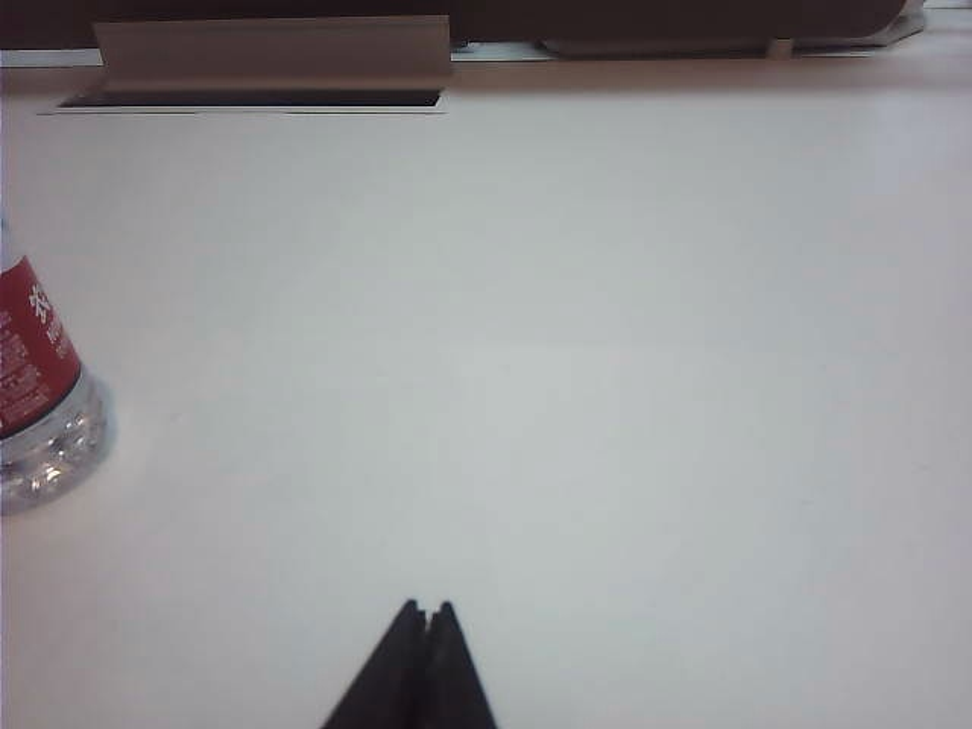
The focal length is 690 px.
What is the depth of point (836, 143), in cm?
51.0
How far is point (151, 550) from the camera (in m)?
0.249
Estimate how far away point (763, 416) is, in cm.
28.9
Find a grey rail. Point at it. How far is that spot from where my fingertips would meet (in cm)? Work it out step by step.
Where the fingertips would meet: at (430, 631), depth ≈ 9.6 cm
Grey rail: at (274, 55), depth ≈ 69.6 cm
Forward = object depth − fingertip depth = 69.6 − 9.6 = 60.0 cm
Right of the fingertips ≈ -21.2 cm
Down from the fingertips ≈ -34.5 cm
Total distance = √(forward² + right² + down²) = √(60.0² + (-21.2)² + (-34.5)²) = 72.4 cm
